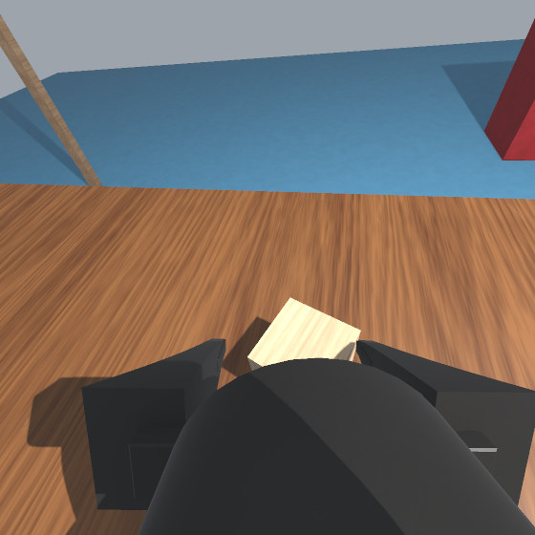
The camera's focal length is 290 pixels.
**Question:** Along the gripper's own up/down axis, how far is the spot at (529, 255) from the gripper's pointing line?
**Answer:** up 2.9 centimeters

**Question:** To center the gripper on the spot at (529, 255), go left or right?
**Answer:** right

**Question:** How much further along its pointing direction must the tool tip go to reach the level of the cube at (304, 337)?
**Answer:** 0.7 centimeters

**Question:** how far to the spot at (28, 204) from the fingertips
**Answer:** 36.7 centimeters

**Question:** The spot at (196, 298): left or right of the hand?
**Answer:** left

